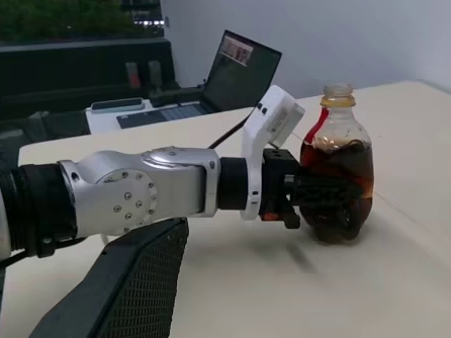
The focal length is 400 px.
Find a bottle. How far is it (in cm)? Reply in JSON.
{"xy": [336, 167], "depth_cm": 37.7}
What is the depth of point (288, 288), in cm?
35.1
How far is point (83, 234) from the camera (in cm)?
29.4
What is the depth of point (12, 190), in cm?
26.7
